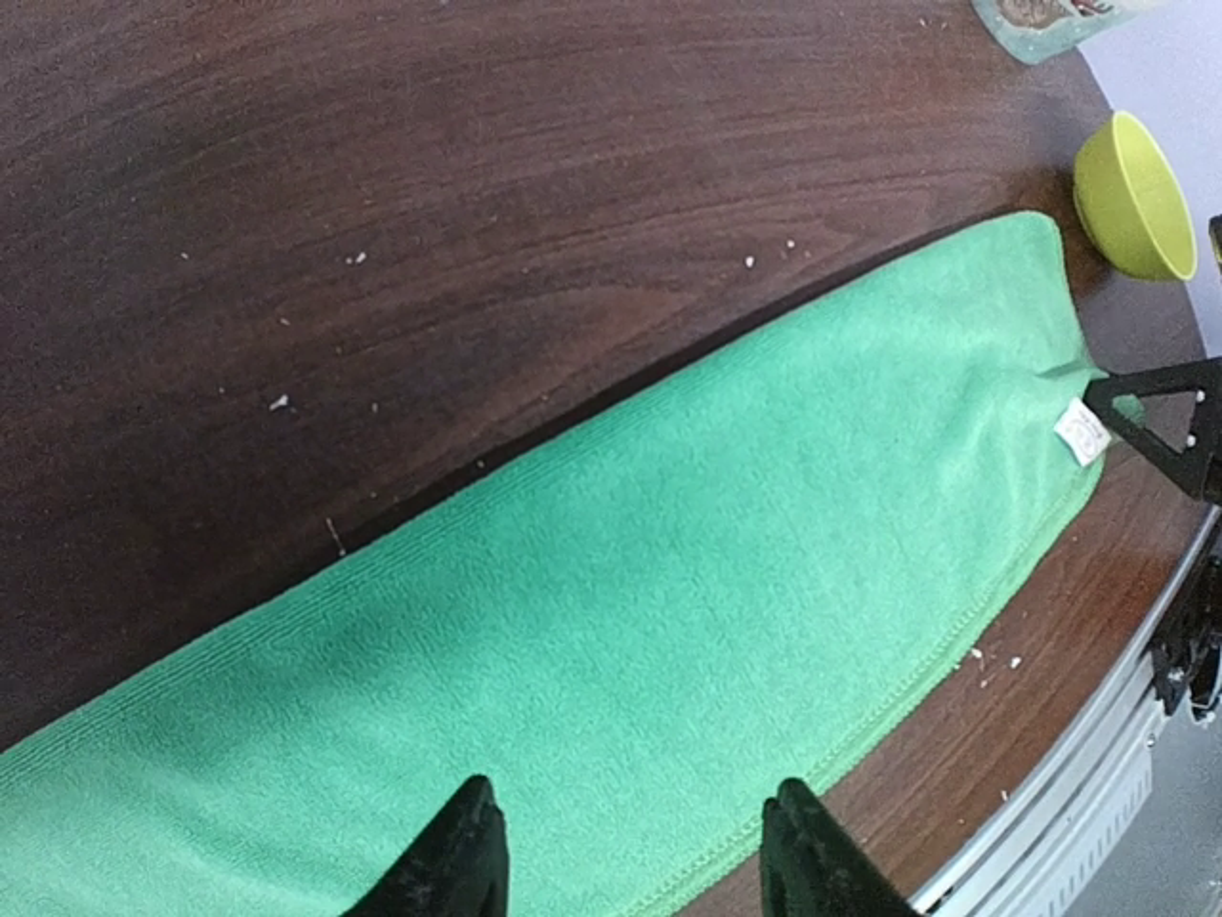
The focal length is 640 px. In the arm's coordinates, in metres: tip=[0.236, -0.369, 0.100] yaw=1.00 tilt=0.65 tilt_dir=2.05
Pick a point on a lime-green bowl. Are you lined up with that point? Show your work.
Lime-green bowl: at (1127, 190)
Where the gripper would land, going straight down: (526, 703)
Offset right in the image ≈ 0.303 m
Offset up in the image ≈ 0.233 m
Image right, in the arm's axes = (cos(yaw), sin(yaw)) = (cos(1.00), sin(1.00)) = (0.540, 0.841)
Image up, in the arm's axes = (-sin(yaw), cos(yaw)) = (-0.841, 0.540)
Move = offset right × image right + offset up × image up = 0.303 × (0.540, 0.841) + 0.233 × (-0.841, 0.540) = (-0.032, 0.381) m
Goal = tip + move = (0.236, -0.369) + (-0.032, 0.381) = (0.204, 0.012) m
Distance to move = √((-0.032)² + 0.381²) = 0.382 m
Lined up (within 0.02 m)? 0.382 ≥ 0.02, so no
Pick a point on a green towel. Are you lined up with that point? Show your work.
Green towel: at (690, 606)
Where the gripper would land, going straight down: (526, 703)
Offset right in the image ≈ 0.049 m
Offset up in the image ≈ 0.027 m
Image right, in the arm's axes = (cos(yaw), sin(yaw)) = (cos(1.00), sin(1.00)) = (0.540, 0.841)
Image up, in the arm's axes = (-sin(yaw), cos(yaw)) = (-0.841, 0.540)
Move = offset right × image right + offset up × image up = 0.049 × (0.540, 0.841) + 0.027 × (-0.841, 0.540) = (0.004, 0.056) m
Goal = tip + move = (0.236, -0.369) + (0.004, 0.056) = (0.240, -0.313) m
Distance to move = √(0.004² + 0.056²) = 0.056 m
Lined up (within 0.02 m)? 0.056 ≥ 0.02, so no
